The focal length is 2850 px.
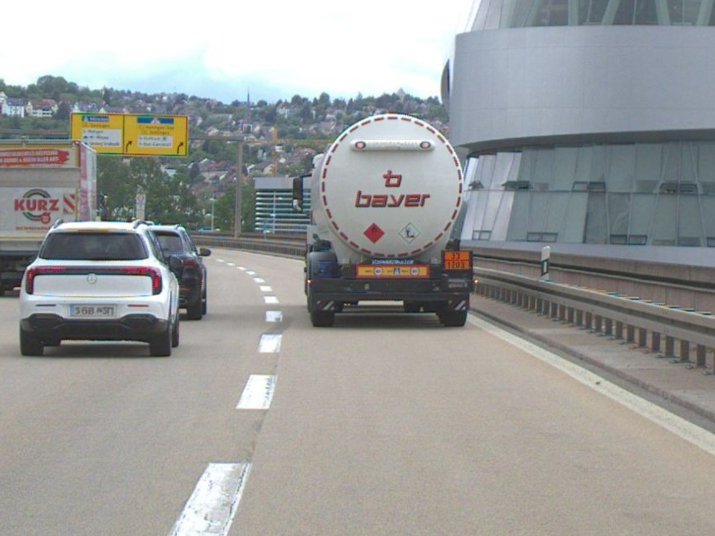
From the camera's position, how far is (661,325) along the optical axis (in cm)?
3753

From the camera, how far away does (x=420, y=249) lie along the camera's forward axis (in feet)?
146

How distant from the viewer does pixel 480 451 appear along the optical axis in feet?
65.0

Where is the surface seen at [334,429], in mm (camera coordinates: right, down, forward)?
(-182, 1238, 21978)

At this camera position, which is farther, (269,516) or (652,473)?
(652,473)

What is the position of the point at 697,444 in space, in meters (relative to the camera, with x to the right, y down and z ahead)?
(2.46, 1.27, 20.70)

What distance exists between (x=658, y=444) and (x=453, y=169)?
23583 mm

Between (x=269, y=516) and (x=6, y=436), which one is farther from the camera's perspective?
(x=6, y=436)

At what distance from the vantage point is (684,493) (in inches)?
668

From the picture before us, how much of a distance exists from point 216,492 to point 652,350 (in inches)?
709

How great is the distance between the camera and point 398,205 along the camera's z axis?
4415 centimetres

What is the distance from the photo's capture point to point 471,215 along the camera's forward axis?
4414cm

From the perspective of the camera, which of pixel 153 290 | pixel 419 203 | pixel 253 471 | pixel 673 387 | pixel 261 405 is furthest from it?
pixel 419 203

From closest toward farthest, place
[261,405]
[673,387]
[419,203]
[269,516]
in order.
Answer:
[269,516] → [261,405] → [673,387] → [419,203]

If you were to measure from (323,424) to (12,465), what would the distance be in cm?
452

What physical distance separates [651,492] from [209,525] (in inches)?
126

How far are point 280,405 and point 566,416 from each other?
264 cm

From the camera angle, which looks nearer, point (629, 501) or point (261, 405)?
point (629, 501)

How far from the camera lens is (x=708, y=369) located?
97.7 ft

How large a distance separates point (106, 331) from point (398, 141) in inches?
442

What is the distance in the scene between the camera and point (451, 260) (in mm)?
44076

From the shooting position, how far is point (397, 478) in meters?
17.8

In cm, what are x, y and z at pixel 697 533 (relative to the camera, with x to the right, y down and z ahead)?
(175, 136, 1475)
